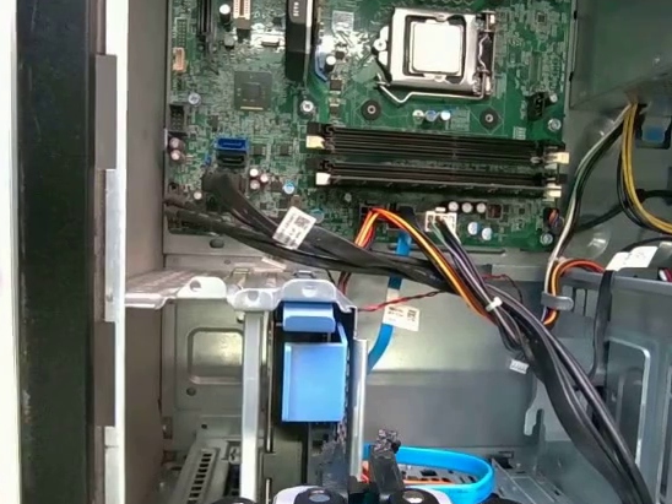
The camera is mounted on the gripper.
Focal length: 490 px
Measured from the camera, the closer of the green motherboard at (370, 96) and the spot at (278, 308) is the spot at (278, 308).
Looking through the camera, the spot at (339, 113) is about 11.7 in away.
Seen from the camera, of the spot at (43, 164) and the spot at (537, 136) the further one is the spot at (537, 136).
